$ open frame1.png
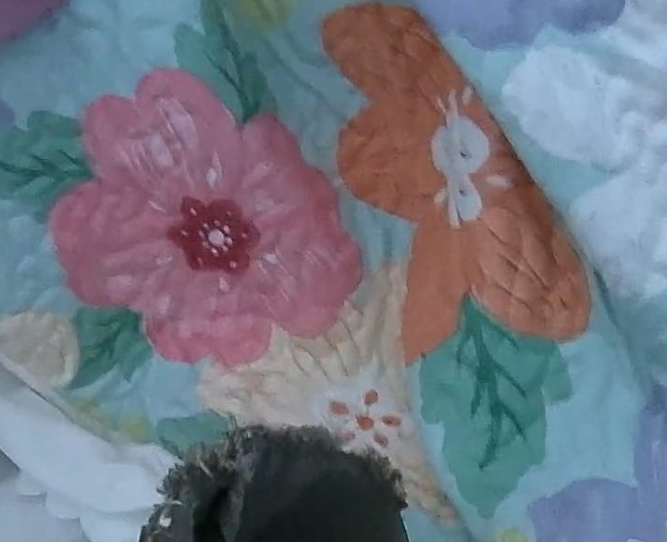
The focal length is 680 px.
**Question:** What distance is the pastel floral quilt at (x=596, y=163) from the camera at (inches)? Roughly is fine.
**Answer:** 9 inches.

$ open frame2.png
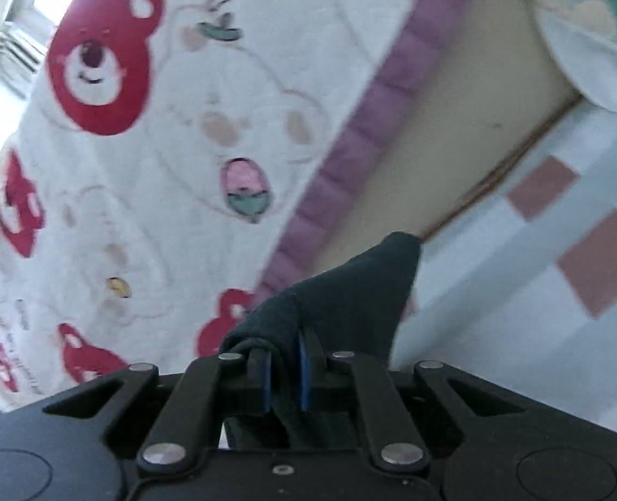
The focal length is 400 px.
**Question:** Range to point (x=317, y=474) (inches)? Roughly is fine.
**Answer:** 2 inches.

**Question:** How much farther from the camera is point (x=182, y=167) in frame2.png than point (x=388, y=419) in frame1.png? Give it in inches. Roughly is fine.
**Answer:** 5 inches.

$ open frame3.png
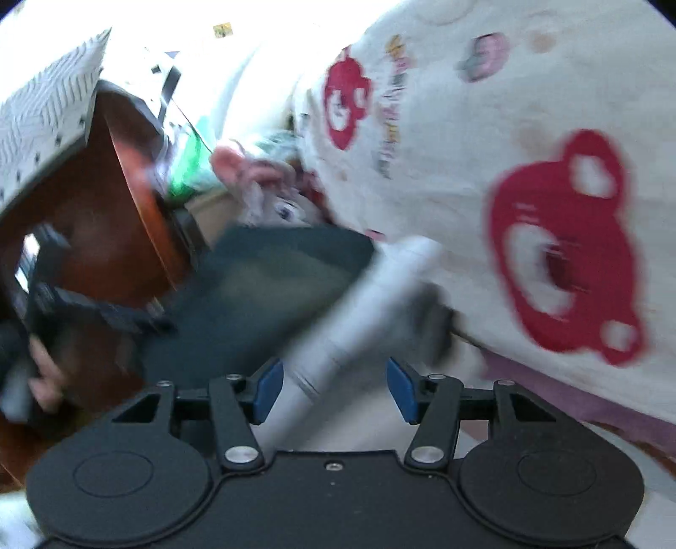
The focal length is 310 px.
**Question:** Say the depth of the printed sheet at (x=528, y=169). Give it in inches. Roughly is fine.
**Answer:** 10 inches.

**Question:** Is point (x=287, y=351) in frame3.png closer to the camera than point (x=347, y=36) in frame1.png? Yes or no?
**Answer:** Yes.

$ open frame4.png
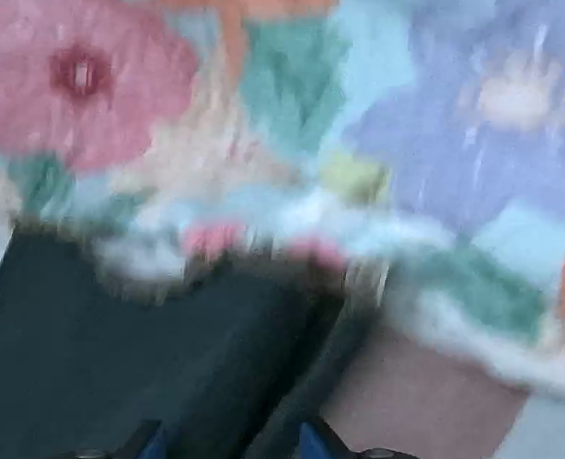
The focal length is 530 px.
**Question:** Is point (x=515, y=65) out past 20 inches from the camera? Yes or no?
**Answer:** No.

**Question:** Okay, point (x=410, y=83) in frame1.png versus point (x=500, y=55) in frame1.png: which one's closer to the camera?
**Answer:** Point (x=500, y=55) in frame1.png.

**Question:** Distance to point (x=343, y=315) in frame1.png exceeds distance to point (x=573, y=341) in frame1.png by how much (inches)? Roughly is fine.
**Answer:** 3 inches.

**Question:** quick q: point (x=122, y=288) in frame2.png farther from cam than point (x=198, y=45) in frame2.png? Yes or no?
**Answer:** Yes.

